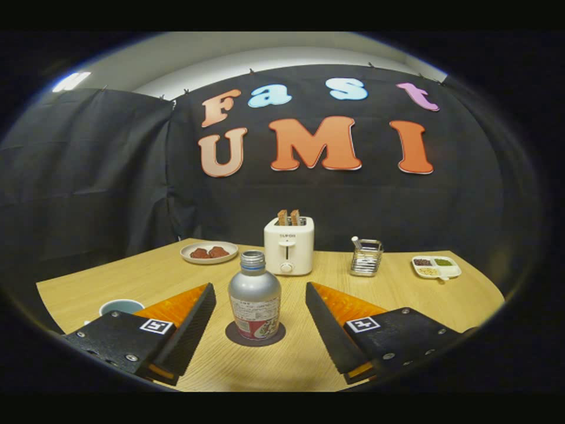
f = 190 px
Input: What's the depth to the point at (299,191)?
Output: Around 72.9 centimeters.
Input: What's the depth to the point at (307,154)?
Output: Around 69.7 centimeters.
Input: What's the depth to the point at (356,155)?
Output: Around 64.4 centimeters.
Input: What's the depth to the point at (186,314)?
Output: Around 8.3 centimeters.
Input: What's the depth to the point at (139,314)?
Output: Around 6.9 centimeters.
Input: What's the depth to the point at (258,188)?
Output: Around 77.4 centimeters.
